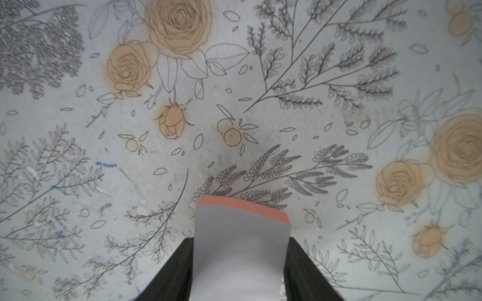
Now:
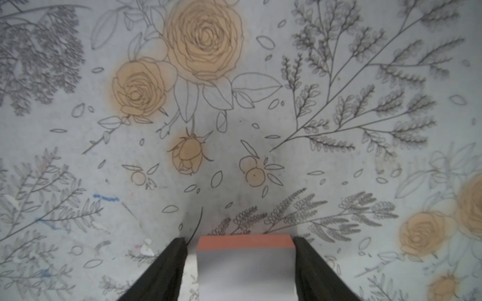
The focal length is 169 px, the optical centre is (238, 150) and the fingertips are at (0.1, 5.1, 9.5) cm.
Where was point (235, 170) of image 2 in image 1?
[214, 132]
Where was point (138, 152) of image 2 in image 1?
[130, 122]
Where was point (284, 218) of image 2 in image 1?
[261, 174]
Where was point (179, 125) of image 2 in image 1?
[163, 96]
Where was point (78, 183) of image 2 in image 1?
[83, 153]
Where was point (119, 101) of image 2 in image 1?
[112, 79]
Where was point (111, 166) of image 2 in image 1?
[108, 136]
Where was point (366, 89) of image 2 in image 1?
[327, 47]
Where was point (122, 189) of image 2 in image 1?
[119, 156]
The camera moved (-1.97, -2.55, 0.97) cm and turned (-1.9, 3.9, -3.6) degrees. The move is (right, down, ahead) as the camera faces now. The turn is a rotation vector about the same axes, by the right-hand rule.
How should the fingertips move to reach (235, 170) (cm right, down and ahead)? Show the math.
Same point in image 1: (214, 132)
Lens distortion: small
Corrected for the turn = (214, 132) rotated by (1.9, -3.9, 3.6) degrees = (203, 124)
Disparity in y = 124 - 170 = -46 px
Pixels from centre = 124 - 150 = -26 px
Depth = (focal length * move down - pixels from centre * move ahead) / disparity = (169 * (-2.55) - (-26) * 0.97) / (-46) = (-430.95 - (-25.22)) / (-46) = -405.73 / (-46) = 8.8 cm
Right of the camera = (x - centre x) * depth / focal length = (235 - 238) * 8.8 / 169 = -0.2 cm
Down from the camera = (y - centre y) * depth / focal length = (170 - 150) * 8.8 / 169 = 1.0 cm
From the fingertips = (right, down, depth) - fingertips = (-0.2, 1.0, 8.8) - (0.1, 5.1, 9.5) = (-0.3, -4.1, -0.7) cm
Between the fingers? no
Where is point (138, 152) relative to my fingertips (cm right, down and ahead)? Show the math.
Same point in image 1: (130, 122)
Lens distortion: small
Corrected for the turn = (130, 122) rotated by (1.9, -3.9, 3.6) degrees = (115, 107)
Disparity in y = 107 - 152 = -45 px
Pixels from centre = 107 - 150 = -43 px
Depth = (focal length * move down - pixels from centre * move ahead) / disparity = (169 * (-2.55) - (-43) * 0.97) / (-45) = (-430.95 - (-41.71)) / (-45) = -389.24 / (-45) = 8.6 cm
Right of the camera = (x - centre x) * depth / focal length = (138 - 238) * 8.6 / 169 = -5.1 cm
Down from the camera = (y - centre y) * depth / focal length = (152 - 150) * 8.6 / 169 = 0.1 cm
From the fingertips = (right, down, depth) - fingertips = (-5.1, 0.1, 8.6) - (0.1, 5.1, 9.5) = (-5.2, -5.0, -0.9) cm
Between the fingers? no
